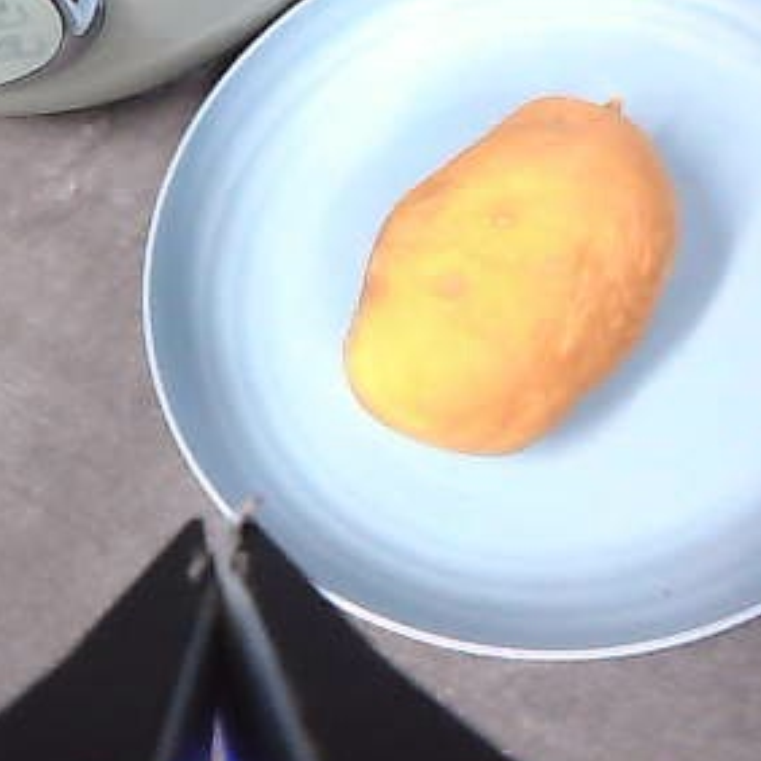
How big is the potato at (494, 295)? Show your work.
True size ≈ 9.0 cm
Edge pixels: (373, 411), (654, 145)
Size in pixels = sqrt((654 - 373)^2 + (411 - 145)^2) = 387 px
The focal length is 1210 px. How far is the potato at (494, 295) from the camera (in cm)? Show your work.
Depth = focal length * true size / size in pixels = 1210 * 9.0 / 387 = 28.1 cm
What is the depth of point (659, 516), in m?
0.29
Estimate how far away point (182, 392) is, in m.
0.32
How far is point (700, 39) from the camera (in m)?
0.33
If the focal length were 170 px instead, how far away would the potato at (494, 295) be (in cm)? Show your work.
Depth = focal length * true size / size in pixels = 170 * 9.0 / 387 = 4.0 cm
